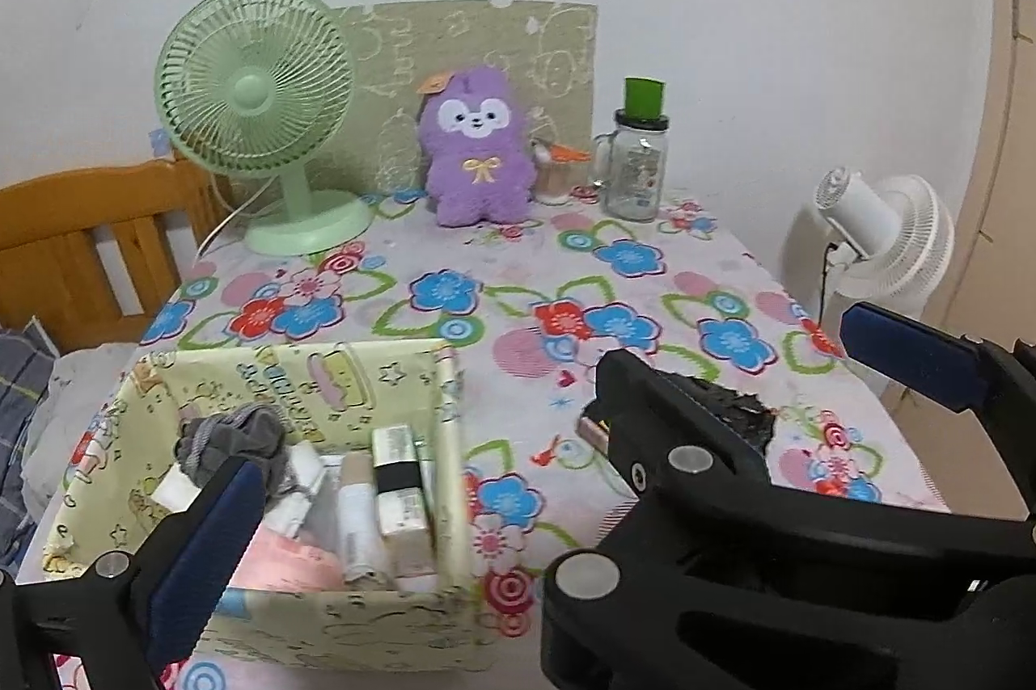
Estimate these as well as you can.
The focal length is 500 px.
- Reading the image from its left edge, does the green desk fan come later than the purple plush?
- No.
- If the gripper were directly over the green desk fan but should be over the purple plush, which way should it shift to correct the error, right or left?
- Right.
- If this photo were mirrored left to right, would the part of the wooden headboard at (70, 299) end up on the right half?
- Yes.
